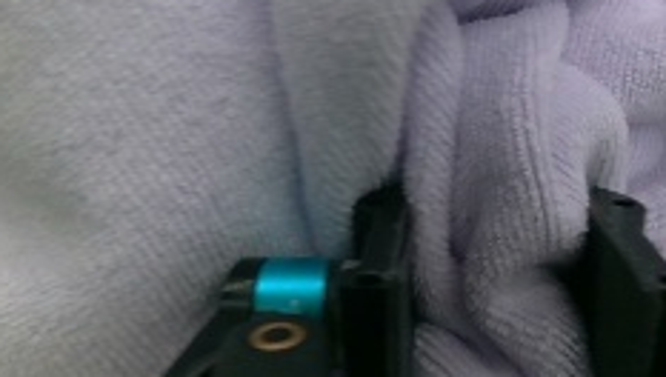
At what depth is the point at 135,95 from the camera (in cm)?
8.8

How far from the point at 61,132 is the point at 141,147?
0.010 metres

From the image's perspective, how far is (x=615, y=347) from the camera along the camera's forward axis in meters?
0.076

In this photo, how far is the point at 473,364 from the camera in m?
0.089

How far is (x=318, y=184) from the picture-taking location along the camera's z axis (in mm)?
91

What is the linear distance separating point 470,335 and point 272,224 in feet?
0.111

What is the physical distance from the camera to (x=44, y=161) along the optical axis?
0.089m

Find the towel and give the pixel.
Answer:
(181, 81)

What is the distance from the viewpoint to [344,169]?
3.53 inches

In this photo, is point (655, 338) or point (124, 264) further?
point (124, 264)

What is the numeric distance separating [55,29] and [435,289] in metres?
0.062

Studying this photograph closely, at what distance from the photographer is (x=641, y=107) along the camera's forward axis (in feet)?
0.338

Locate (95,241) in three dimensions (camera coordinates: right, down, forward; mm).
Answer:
(-31, 7, 89)

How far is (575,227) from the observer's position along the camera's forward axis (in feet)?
0.278

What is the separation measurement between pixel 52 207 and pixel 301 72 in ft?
0.125

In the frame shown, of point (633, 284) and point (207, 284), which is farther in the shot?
point (207, 284)

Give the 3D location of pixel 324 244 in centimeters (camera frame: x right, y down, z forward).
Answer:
(-0.1, 0.8, 9.4)
